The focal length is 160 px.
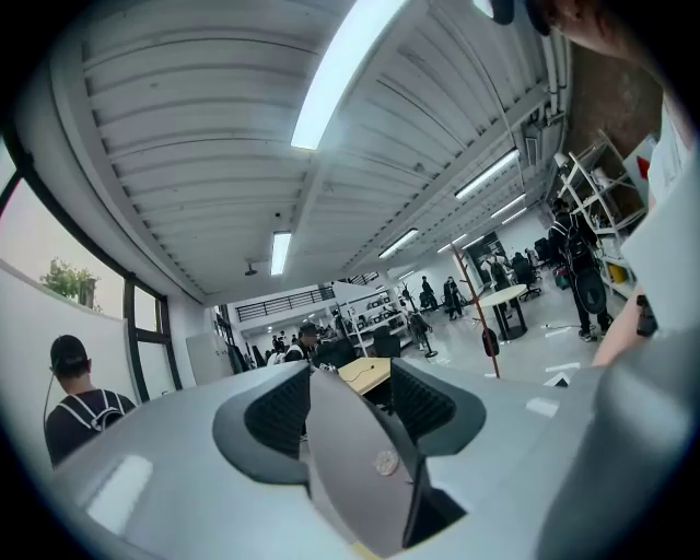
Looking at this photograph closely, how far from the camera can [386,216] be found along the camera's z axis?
9.476ft

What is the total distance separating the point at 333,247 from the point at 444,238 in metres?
3.471

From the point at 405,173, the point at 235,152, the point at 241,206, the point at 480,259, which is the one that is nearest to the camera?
the point at 235,152

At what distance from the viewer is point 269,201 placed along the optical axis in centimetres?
164.1

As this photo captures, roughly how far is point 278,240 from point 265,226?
44.5cm

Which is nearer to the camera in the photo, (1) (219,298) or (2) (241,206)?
(2) (241,206)

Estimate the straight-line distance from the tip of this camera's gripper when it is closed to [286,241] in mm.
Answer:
1981

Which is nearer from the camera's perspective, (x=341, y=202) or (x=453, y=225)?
(x=341, y=202)

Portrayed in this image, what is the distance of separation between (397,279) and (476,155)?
3.548m

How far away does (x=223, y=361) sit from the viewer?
85.46 inches

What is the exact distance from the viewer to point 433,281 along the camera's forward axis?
4.864 meters

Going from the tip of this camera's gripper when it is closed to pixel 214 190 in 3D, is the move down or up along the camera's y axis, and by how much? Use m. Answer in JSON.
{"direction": "up", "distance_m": 0.896}

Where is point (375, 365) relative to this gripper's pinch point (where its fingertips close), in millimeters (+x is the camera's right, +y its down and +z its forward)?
(321, 993, 1746)

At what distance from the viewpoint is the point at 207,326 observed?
2934 mm

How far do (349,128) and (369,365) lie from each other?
2.551m

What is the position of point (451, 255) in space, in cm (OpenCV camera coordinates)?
(308.0, -73.7, 446.6)

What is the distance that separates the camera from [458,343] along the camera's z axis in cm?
304.8

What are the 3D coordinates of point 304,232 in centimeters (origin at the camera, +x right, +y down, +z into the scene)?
(-69.4, -75.0, 250.2)

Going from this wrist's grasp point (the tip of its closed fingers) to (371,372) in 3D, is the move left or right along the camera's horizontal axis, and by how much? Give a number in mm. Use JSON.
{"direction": "right", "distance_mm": 247}

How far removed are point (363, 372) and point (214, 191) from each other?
8.101ft

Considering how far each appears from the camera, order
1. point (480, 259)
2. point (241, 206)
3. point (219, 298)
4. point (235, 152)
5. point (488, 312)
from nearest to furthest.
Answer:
point (235, 152) < point (241, 206) < point (219, 298) < point (488, 312) < point (480, 259)

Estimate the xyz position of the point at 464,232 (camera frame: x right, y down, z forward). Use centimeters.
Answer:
(348.8, -143.4, 428.4)

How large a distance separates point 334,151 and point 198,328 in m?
3.610

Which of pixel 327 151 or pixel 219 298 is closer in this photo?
pixel 327 151

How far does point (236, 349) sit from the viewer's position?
337.5 centimetres

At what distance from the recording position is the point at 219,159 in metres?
0.950

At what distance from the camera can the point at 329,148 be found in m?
1.124
